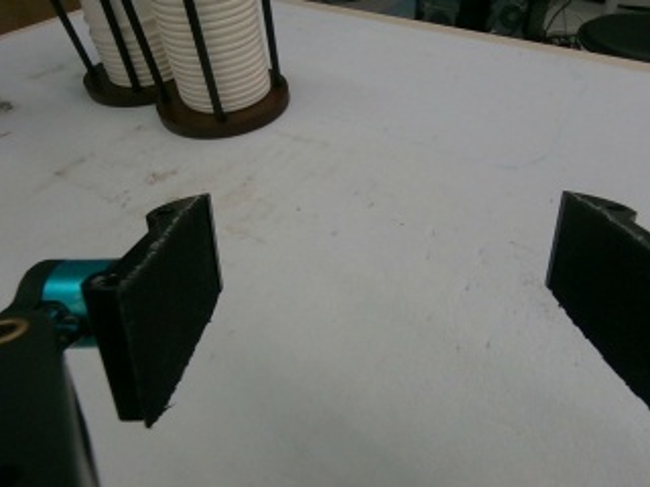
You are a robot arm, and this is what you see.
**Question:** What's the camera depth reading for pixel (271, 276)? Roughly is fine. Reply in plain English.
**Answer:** The estimated depth of pixel (271, 276) from the camera is 0.23 meters.

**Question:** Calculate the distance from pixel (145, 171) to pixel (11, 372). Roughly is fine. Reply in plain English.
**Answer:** The distance of pixel (145, 171) from pixel (11, 372) is about 0.28 meters.

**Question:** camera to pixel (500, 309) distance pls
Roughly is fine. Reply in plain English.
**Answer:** In camera coordinates, pixel (500, 309) has a depth of 0.21 meters.

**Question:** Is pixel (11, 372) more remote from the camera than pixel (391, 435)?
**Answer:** No.

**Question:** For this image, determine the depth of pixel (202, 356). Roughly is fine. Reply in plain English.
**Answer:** From where the picture was taken, pixel (202, 356) is about 0.20 meters away.

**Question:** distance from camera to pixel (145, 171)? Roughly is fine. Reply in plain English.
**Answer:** The z-distance from the camera to pixel (145, 171) is 0.31 meters.

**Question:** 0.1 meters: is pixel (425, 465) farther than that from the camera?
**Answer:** Yes.

